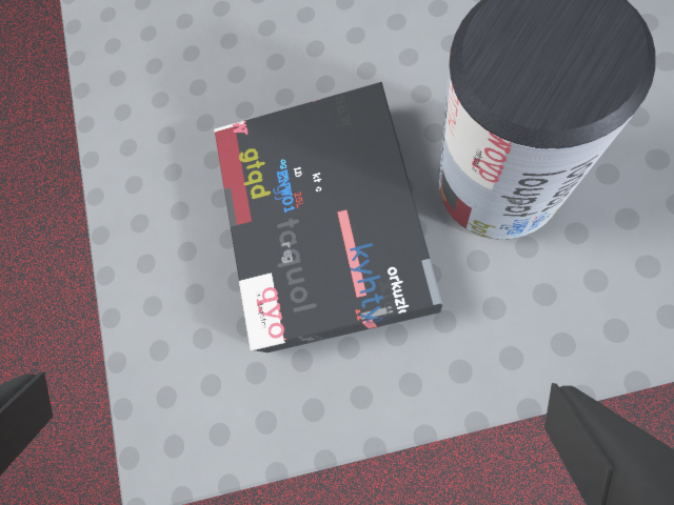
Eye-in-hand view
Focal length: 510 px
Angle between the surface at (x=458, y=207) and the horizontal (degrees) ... 90
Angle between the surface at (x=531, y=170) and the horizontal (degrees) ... 90
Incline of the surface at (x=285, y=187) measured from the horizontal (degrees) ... 0
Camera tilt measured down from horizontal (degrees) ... 73
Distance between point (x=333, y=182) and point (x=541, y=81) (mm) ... 124
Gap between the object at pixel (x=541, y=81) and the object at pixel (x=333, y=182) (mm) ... 17
